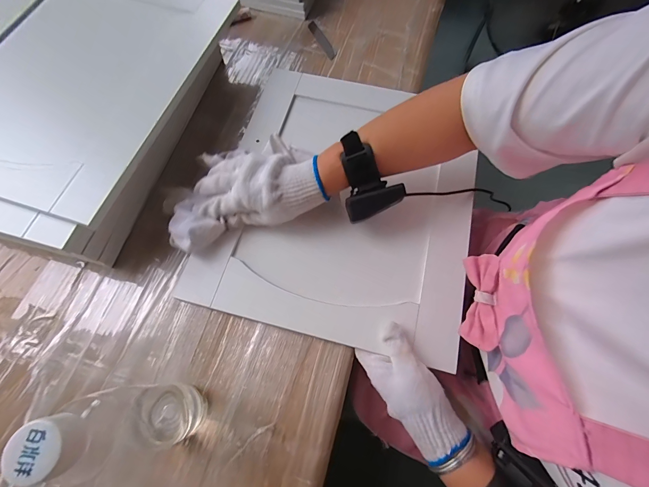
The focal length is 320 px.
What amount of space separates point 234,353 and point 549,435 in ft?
0.984

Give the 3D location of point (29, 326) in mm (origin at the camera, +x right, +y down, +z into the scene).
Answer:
(-353, 100, 378)

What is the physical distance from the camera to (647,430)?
17.6 centimetres

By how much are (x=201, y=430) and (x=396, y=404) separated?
207mm

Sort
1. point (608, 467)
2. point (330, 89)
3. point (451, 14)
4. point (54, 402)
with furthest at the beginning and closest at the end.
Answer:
point (451, 14)
point (330, 89)
point (54, 402)
point (608, 467)

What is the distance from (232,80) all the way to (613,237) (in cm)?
55.8

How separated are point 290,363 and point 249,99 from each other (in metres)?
0.420

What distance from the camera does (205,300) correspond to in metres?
0.377

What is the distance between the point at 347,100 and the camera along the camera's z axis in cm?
48.6

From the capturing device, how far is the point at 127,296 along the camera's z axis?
39.2cm

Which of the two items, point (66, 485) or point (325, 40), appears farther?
point (325, 40)

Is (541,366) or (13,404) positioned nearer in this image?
(541,366)

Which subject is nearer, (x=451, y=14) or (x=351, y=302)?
(x=351, y=302)

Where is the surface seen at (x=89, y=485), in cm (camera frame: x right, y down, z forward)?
(-23.3, 24.1, 31.3)

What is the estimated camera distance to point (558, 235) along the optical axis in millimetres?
224

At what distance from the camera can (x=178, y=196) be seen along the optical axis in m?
0.410

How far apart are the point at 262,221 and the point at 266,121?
184mm

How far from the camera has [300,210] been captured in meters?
0.374

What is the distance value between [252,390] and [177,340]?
0.107 meters

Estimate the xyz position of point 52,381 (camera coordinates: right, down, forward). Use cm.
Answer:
(-30.3, 15.4, 35.1)

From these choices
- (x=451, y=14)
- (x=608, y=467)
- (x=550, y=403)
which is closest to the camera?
(x=608, y=467)

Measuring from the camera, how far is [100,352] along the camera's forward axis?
36.5 cm

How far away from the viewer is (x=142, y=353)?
36.5 cm
